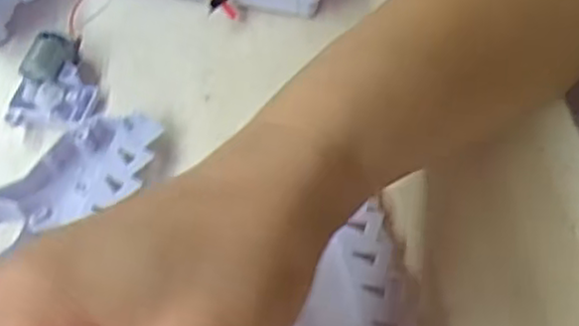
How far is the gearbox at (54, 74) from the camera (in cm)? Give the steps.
Opposite edges: (9, 101), (103, 101)
Physical span ≈ 4.5 cm
Span in the image = 103 − 9 = 94 px
Focal length ≈ 690 px
Distance from the camera = focal length × physical span ÷ span in the image = 690 × 4.5 ÷ 94 = 33.0 cm
